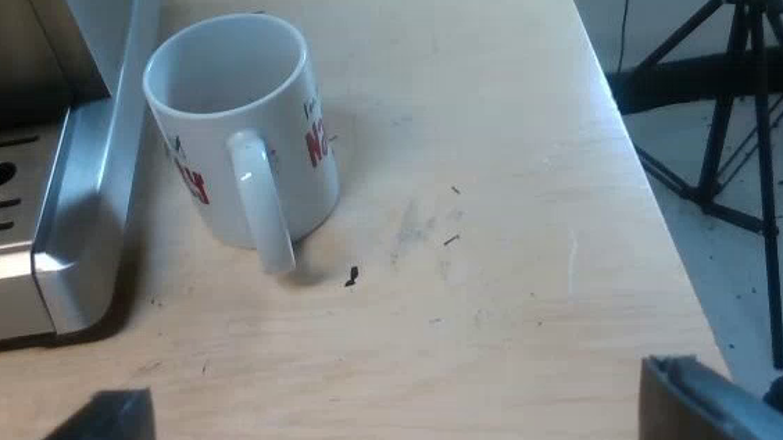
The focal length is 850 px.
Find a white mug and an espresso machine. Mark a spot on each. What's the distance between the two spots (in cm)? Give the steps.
White mug: at (231, 90), depth ≈ 46.9 cm
Espresso machine: at (42, 0), depth ≈ 44.1 cm
Offset across the image ≈ 10.1 cm
Depth offset = 46.9 - 44.1 = 2.8 cm
Total distance = sqrt(offset across the image^2 + depth offset^2) = sqrt(10.1^2 + 2.8^2) = 10.5 cm
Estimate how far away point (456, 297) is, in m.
0.42
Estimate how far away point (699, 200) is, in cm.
139.3
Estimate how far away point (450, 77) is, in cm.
54.0
